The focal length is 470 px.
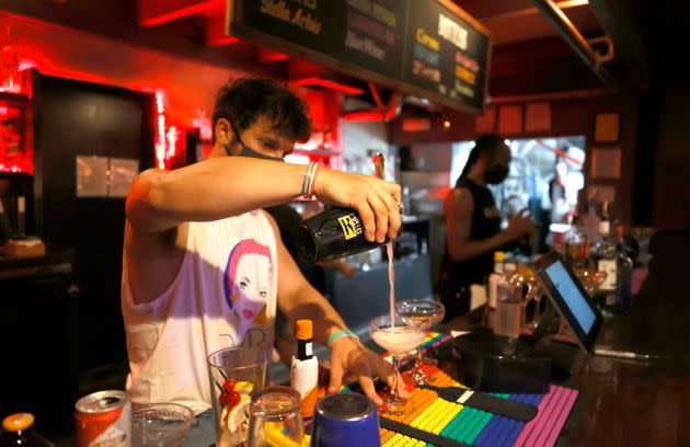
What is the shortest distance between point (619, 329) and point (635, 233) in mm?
1872

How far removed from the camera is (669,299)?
238 centimetres

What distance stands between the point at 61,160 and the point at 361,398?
3723 mm

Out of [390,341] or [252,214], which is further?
[252,214]

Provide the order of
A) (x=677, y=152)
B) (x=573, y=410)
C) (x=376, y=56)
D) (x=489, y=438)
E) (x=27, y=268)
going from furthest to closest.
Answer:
(x=677, y=152), (x=27, y=268), (x=376, y=56), (x=573, y=410), (x=489, y=438)

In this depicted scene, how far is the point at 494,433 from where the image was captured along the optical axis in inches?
38.0

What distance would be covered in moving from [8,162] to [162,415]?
11.3ft

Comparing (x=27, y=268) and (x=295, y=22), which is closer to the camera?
(x=295, y=22)

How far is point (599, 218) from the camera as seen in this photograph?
3.40 meters

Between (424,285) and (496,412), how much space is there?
5123mm

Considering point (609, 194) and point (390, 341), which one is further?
point (609, 194)

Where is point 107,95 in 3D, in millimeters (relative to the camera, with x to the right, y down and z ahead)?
(-1970, -1060, 3867)

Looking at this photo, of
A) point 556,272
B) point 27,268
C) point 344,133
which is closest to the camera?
point 556,272

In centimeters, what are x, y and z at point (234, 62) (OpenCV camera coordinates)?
(-115, -168, 488)

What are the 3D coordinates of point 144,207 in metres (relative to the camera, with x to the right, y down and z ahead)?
(-0.41, -0.03, 0.96)

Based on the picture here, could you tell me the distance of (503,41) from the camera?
5082 millimetres

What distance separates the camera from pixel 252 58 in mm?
5016

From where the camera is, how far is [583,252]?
220cm

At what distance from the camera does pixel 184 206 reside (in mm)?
897

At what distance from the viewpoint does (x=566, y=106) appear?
5465mm

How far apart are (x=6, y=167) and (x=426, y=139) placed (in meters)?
4.98

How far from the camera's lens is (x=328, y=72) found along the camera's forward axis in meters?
4.84

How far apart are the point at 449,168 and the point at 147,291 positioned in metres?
6.54
